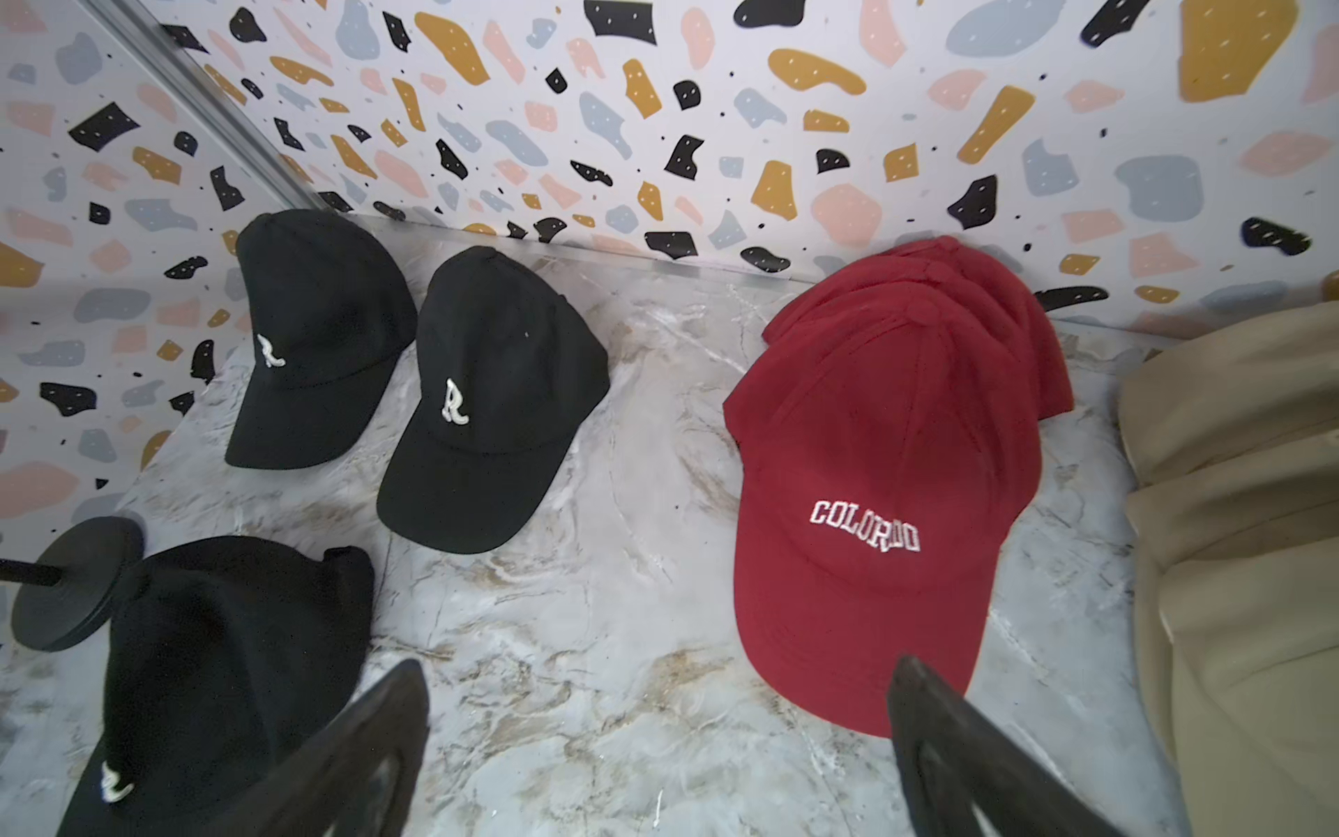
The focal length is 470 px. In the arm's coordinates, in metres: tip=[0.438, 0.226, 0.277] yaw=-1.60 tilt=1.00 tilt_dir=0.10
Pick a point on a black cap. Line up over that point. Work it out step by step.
Black cap: pixel (513, 361)
Spot straight below the gripper: (735, 702)
Offset right in the image ≈ -0.157 m
Offset up in the image ≈ 0.219 m
Image right, in the arm's axes = (cos(yaw), sin(yaw)) = (cos(-1.60), sin(-1.60)) = (-0.029, -1.000)
Image up, in the arm's axes = (-sin(yaw), cos(yaw)) = (1.000, -0.029)
Move = offset right × image right + offset up × image up = -0.157 × (-0.029, -1.000) + 0.219 × (1.000, -0.029) = (0.224, 0.151) m
New position = tip + move = (0.438, 0.226) + (0.224, 0.151) = (0.662, 0.377) m
Length of the move = √(0.224² + 0.151²) = 0.270 m
Lined up already (within 0.02 m)? 0.270 ≥ 0.02, so no
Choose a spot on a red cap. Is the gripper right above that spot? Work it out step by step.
Red cap: pixel (881, 416)
Spot straight below the gripper: (735, 702)
Offset right in the image ≈ 0.098 m
Offset up in the image ≈ 0.134 m
Image right, in the arm's axes = (cos(yaw), sin(yaw)) = (cos(-1.60), sin(-1.60)) = (-0.029, -1.000)
Image up, in the arm's axes = (-sin(yaw), cos(yaw)) = (1.000, -0.029)
Move = offset right × image right + offset up × image up = 0.098 × (-0.029, -1.000) + 0.134 × (1.000, -0.029) = (0.131, -0.102) m
New position = tip + move = (0.438, 0.226) + (0.131, -0.102) = (0.569, 0.124) m
Length of the move = √(0.131² + (-0.102)²) = 0.166 m
Lined up (within 0.02 m)? 0.166 ≥ 0.02, so no
